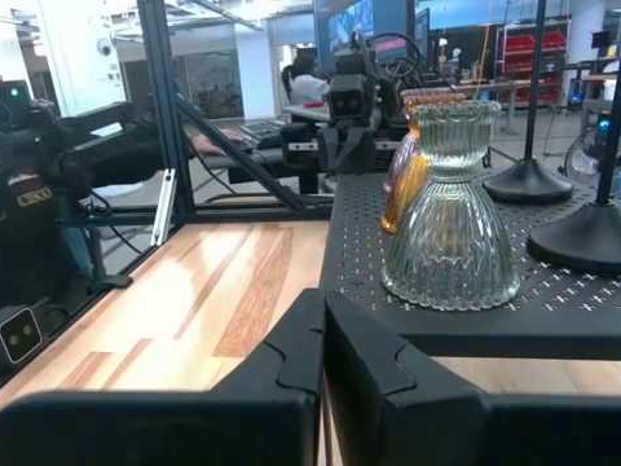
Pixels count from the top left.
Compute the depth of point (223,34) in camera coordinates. approximately 3823 mm
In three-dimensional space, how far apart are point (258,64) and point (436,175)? approximately 4028 mm
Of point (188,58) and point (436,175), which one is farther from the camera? point (188,58)
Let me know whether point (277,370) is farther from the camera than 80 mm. no
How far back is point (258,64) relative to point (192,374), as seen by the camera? approximately 3521 mm
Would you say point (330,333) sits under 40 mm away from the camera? no
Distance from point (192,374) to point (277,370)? approximately 350 mm
